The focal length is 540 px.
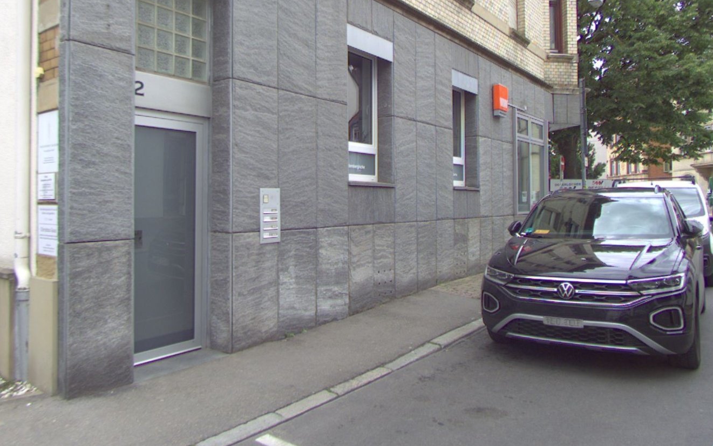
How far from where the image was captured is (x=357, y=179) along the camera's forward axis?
22.0ft

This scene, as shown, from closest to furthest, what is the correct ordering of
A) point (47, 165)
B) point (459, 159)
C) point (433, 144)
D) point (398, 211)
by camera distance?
point (47, 165), point (398, 211), point (433, 144), point (459, 159)

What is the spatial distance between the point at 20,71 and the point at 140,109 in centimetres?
98

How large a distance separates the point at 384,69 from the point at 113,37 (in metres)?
4.30

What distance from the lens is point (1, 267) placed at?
13.7ft

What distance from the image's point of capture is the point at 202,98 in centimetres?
503

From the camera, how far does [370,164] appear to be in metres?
7.59

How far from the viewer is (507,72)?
436 inches

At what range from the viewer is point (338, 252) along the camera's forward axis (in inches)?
251

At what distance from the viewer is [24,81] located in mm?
3938

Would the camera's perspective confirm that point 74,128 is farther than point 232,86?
No

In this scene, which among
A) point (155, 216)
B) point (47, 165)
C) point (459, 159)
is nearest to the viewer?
point (47, 165)

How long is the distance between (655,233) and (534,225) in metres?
1.17

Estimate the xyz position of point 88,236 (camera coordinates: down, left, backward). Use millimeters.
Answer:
(103, 1991, -3798)

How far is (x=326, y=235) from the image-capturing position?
6.19m

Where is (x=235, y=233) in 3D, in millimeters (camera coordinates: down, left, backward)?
(100, 1162, -5051)

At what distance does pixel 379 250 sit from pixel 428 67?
2962 millimetres

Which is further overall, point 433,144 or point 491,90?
point 491,90

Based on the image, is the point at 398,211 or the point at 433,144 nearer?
the point at 398,211

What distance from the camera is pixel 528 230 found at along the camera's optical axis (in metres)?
6.24

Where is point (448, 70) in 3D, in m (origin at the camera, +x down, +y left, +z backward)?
(-2.39, -1.48, -8.81)

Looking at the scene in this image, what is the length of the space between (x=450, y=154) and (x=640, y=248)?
4.11 m

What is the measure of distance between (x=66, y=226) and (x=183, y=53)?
1988 mm
